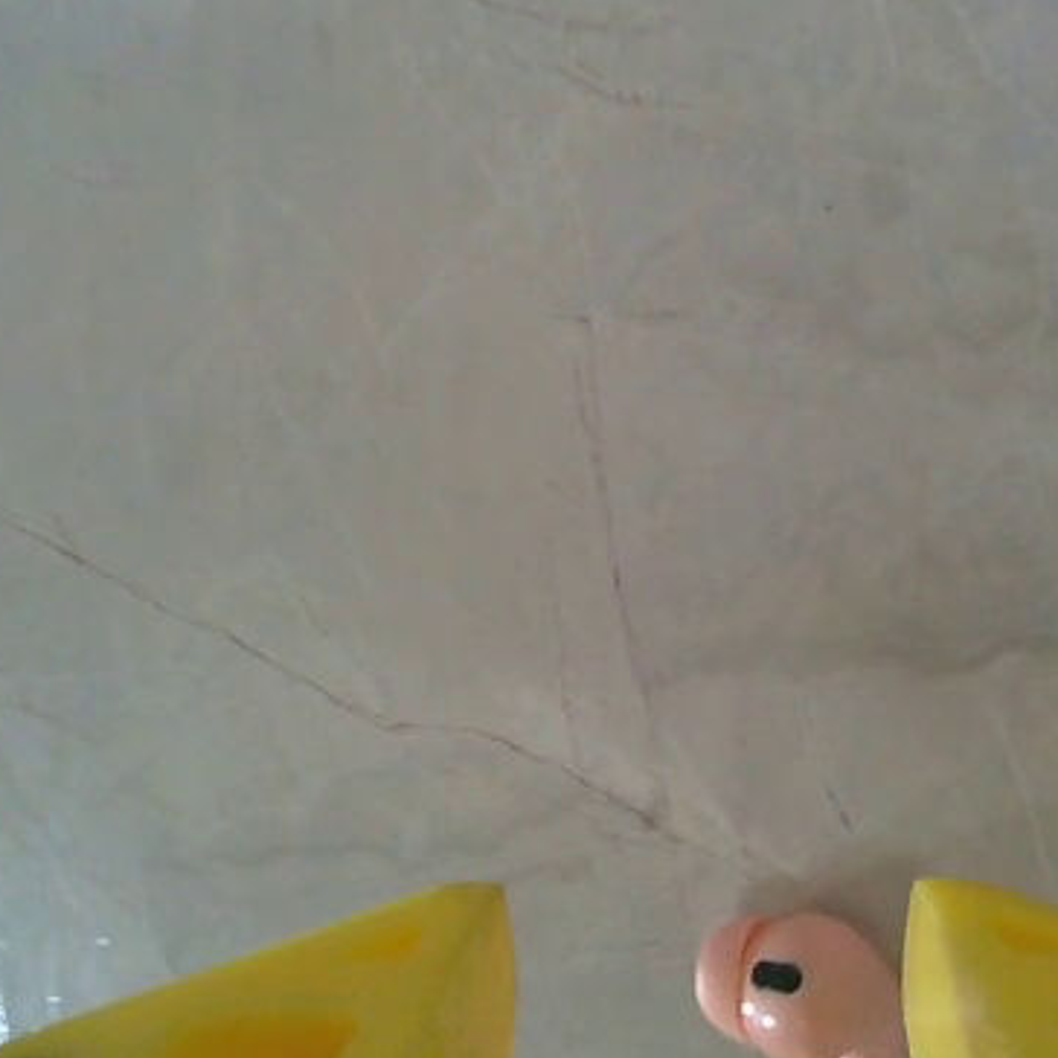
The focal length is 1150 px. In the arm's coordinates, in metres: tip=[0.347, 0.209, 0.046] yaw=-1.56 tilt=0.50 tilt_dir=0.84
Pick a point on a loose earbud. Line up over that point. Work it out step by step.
Loose earbud: at (780, 989)
Going straight down, the gripper lands at: (819, 797)
Gap right in the picture ≈ -0.003 m
Gap up in the picture ≈ -0.021 m
Picture right, in the arm's axes = (cos(yaw), sin(yaw)) = (cos(-1.56), sin(-1.56)) = (0.011, -1.000)
Picture up, in the arm's axes = (-sin(yaw), cos(yaw)) = (1.000, 0.011)
Move = gap right × picture right + gap up × picture up = -0.003 × (0.011, -1.000) + (-0.021) × (1.000, 0.011) = (-0.021, 0.003) m
Target = tip + move = (0.347, 0.209) + (-0.021, 0.003) = (0.326, 0.212) m
Distance to move = √((-0.021)² + 0.003²) = 0.021 m
Already lined up (within 0.02 m)? 0.021 ≥ 0.02, so no
